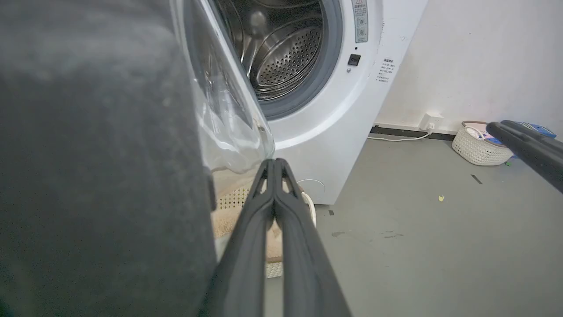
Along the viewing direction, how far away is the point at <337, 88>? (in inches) 19.0 in.
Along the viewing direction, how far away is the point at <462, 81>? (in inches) 40.9 in.
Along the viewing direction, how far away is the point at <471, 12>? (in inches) 33.4 in.
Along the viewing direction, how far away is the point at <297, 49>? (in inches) 30.0 in.
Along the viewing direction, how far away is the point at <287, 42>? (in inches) 29.6 in.
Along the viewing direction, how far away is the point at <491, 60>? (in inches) 38.5 in.
